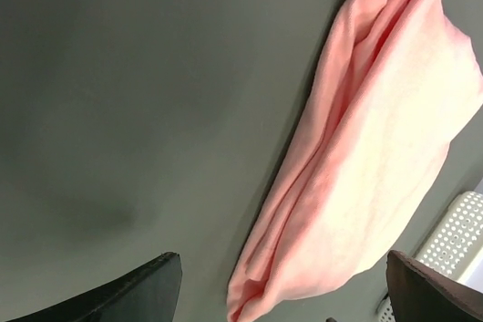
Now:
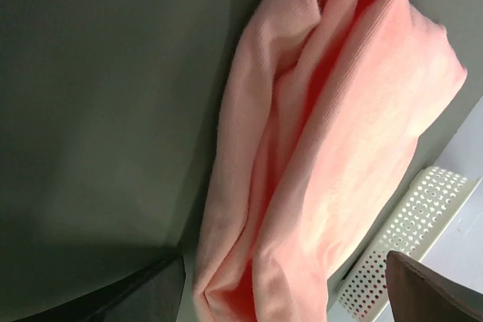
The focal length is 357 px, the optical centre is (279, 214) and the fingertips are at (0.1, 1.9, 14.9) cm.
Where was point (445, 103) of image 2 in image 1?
[471, 112]
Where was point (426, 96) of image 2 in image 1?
[456, 94]
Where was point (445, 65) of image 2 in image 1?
[470, 69]
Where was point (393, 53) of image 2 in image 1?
[429, 43]
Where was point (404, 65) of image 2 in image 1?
[438, 56]
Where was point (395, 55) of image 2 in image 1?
[431, 45]
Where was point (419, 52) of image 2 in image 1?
[450, 49]
